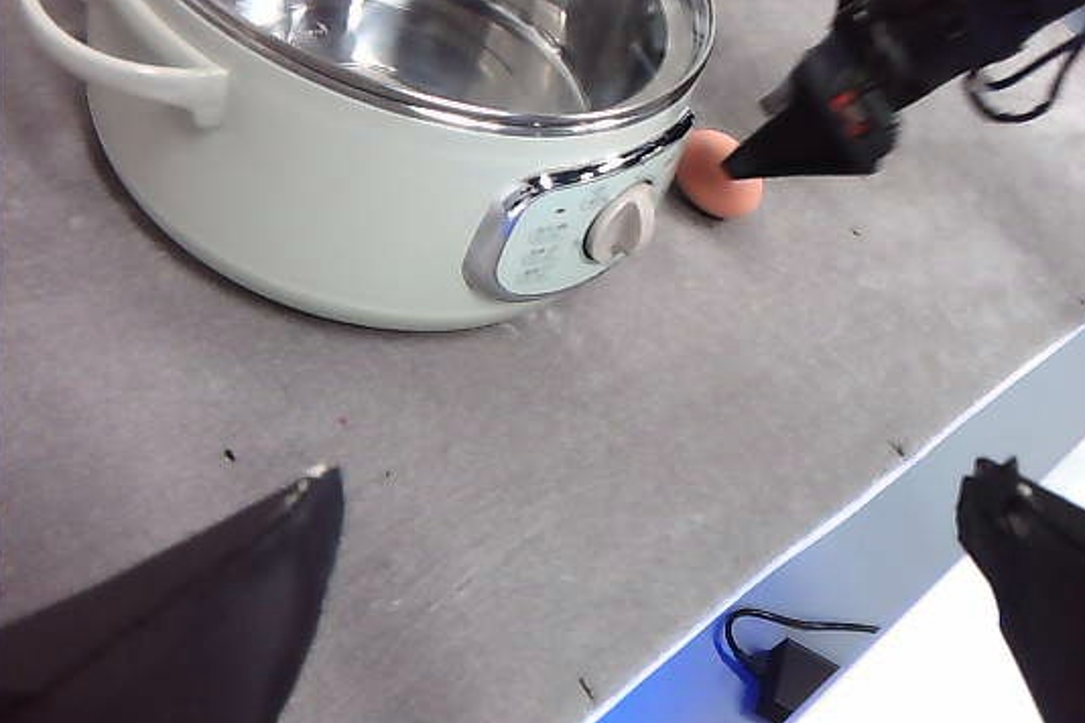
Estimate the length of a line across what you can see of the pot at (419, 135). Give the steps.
Real span ≈ 21.5 cm
Edges: (74, 74), (697, 74)
Apparent span = 697 - 74 = 623 px
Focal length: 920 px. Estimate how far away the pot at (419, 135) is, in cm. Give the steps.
Depth = focal length · real span / apparent span = 920 · 21.5 / 623 = 31.7 cm
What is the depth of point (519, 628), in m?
0.35
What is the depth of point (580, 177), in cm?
34.2
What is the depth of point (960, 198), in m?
0.67
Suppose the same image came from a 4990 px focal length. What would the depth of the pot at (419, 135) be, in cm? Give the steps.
Depth = focal length · real span / apparent span = 4990 · 21.5 / 623 = 172.2 cm
